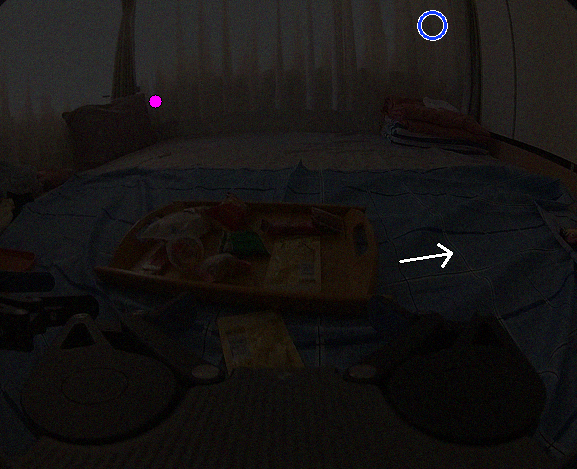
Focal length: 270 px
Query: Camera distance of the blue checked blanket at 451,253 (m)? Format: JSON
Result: {"answer_m": 0.347}
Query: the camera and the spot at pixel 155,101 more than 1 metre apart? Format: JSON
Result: {"answer": true}
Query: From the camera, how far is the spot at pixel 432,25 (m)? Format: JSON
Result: {"answer_m": 1.107}
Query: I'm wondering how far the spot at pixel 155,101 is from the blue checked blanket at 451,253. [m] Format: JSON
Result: {"answer_m": 1.901}
